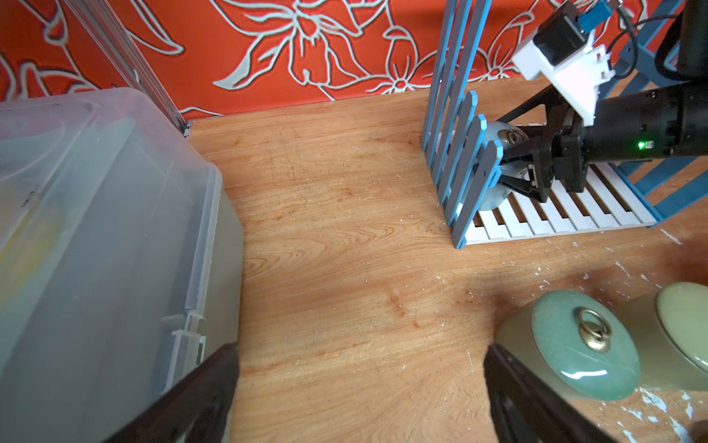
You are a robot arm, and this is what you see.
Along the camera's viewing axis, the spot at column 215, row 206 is 26 cm out.
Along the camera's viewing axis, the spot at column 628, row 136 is 23 cm out.
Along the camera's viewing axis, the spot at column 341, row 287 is 32 cm out.
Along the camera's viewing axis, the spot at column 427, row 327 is 29 cm out.
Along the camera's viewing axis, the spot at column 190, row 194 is 25 cm out.
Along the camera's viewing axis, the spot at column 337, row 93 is 56 cm out.
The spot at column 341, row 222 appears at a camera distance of 37 cm.
